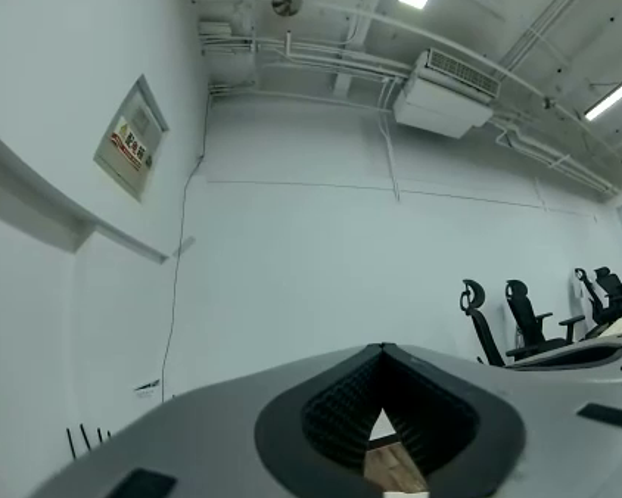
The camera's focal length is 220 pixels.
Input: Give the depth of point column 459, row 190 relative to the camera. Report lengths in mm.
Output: 1839 millimeters
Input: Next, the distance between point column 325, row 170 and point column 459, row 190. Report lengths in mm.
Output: 1350 millimeters
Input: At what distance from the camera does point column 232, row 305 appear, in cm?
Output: 146.4 centimeters
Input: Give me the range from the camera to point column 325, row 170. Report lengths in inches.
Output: 70.0 inches
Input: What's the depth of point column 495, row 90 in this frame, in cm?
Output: 125.8 centimeters
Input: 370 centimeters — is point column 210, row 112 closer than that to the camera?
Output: yep
